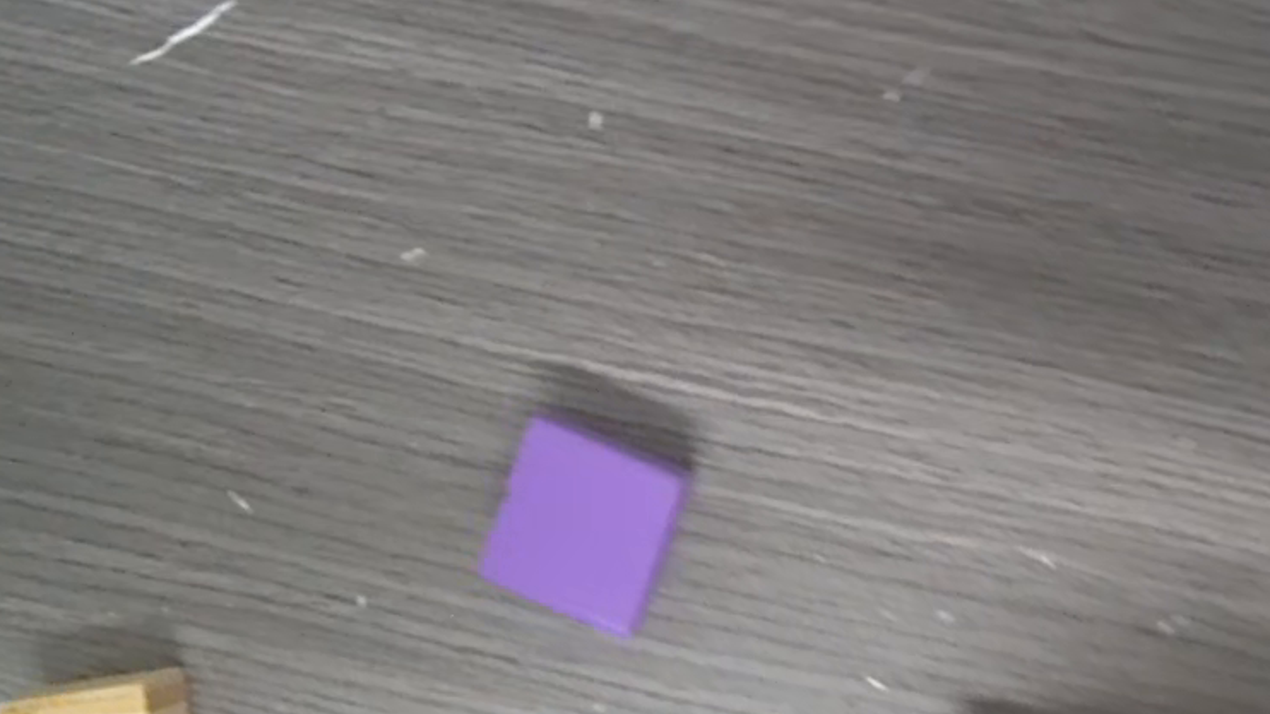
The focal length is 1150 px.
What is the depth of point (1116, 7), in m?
0.209
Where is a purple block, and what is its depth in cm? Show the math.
Location: (579, 540)
Endpoints: (551, 609), (614, 446)
Span in pixels = √((614 - 551)² + (609 - 446)²) = 175 px
True span ≈ 2.9 cm
Depth = focal length × true span / span in pixels = 1150 × 2.9 / 175 = 19.1 cm
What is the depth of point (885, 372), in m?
0.214
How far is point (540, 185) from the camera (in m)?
0.219
